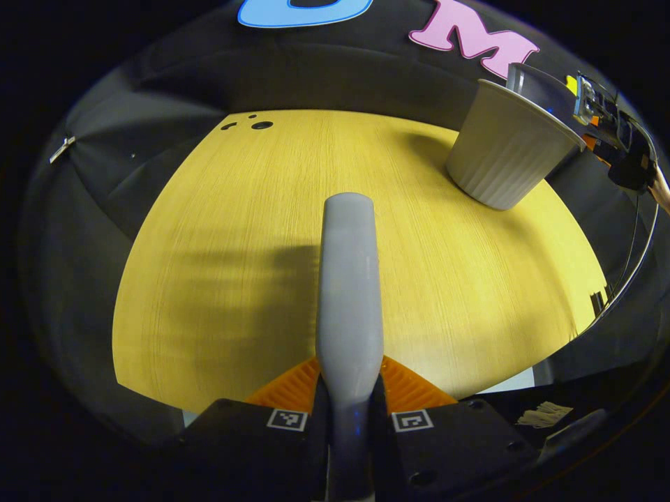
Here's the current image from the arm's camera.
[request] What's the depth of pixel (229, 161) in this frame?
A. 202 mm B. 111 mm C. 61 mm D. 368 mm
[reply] D
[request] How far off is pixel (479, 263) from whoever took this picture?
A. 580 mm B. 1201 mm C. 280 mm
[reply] C
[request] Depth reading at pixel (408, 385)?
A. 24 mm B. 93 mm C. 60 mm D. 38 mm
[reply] B
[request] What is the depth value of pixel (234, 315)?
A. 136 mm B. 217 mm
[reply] B
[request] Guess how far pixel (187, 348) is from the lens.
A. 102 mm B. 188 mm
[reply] B
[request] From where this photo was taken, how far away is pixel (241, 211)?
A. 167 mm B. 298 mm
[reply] B
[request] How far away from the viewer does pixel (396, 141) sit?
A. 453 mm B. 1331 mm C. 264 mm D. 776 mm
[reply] A
